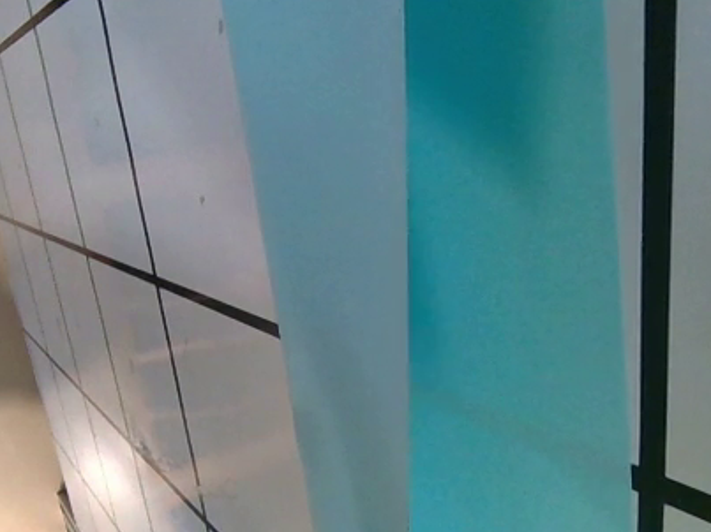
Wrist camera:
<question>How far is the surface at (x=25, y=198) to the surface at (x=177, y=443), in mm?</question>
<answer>230 millimetres</answer>
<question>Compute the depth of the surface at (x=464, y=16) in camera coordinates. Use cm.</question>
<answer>10.1 centimetres</answer>
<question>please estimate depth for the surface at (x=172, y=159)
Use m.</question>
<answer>0.211 metres</answer>
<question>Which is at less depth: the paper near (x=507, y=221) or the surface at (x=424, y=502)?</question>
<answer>The paper near (x=507, y=221)</answer>
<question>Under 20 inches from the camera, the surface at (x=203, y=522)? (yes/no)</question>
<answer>Yes</answer>
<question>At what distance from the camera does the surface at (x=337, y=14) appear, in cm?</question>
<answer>12.6 centimetres</answer>
